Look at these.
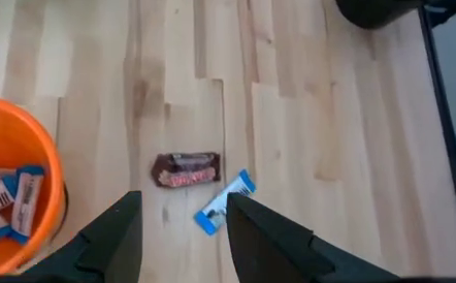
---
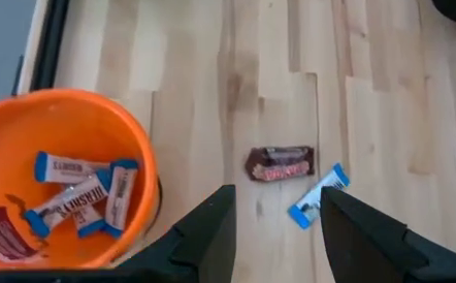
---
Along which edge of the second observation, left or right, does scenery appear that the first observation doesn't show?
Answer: left
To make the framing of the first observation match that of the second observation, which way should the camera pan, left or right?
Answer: left
